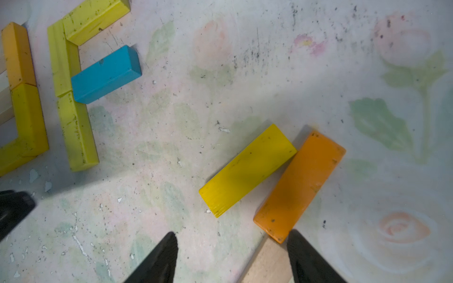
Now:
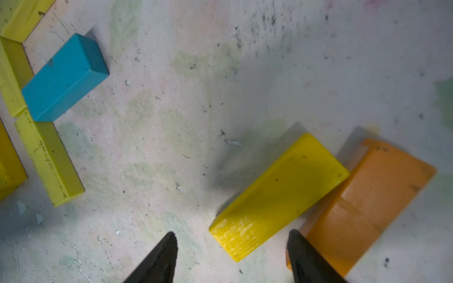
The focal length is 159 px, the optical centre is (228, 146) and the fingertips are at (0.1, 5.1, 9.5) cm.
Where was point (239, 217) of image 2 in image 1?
[222, 181]
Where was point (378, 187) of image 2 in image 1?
[313, 160]
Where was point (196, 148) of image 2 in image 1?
[197, 132]
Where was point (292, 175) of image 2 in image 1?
[260, 150]
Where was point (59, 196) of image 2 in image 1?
[79, 161]
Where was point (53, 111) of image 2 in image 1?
[92, 96]
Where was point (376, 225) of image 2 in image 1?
[313, 187]
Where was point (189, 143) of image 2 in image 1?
[192, 129]
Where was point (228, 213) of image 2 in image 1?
[214, 179]
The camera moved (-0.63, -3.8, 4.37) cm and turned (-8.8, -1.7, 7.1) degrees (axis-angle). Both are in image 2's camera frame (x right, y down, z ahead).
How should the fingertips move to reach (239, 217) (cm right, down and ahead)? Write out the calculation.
Same point in image 1: (222, 181)
Lens distortion: small
With the camera's turn undone = (222, 181) rotated by (8.8, 1.7, -7.1) degrees = (230, 156)
Parallax in y = 156 − 217 = -61 px
Pixels from centre = 156 − 146 = 10 px
Depth = (focal length × move down − pixels from centre × move ahead) / parallax = (159 × (-3.8) − 10 × 4.37) / (-61) = (-604.2 − 43.7) / (-61) = -647.9 / (-61) = 10.6 cm
Right of the camera ≈ 0.7 cm
Down from the camera ≈ 4.4 cm
From the fingertips = (right, down, depth) − fingertips = (0.7, 4.4, 10.6) − (0.1, 5.1, 9.5) = (0.6, -0.7, 1.1) cm
Between the fingers? maybe
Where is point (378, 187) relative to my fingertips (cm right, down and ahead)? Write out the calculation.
Same point in image 1: (313, 160)
Lens distortion: small
With the camera's turn undone = (313, 160) rotated by (8.8, 1.7, -7.1) degrees = (319, 124)
Parallax in y = 124 − 187 = -63 px
Pixels from centre = 124 − 146 = -22 px
Depth = (focal length × move down − pixels from centre × move ahead) / parallax = (159 × (-3.8) − (-22) × 4.37) / (-63) = (-604.2 − (-96.14)) / (-63) = -508.06 / (-63) = 8.1 cm
Right of the camera ≈ 7.6 cm
Down from the camera ≈ 1.9 cm
From the fingertips = (right, down, depth) − fingertips = (7.6, 1.9, 8.1) − (0.1, 5.1, 9.5) = (7.5, -3.2, -1.4) cm
Between the fingers? no
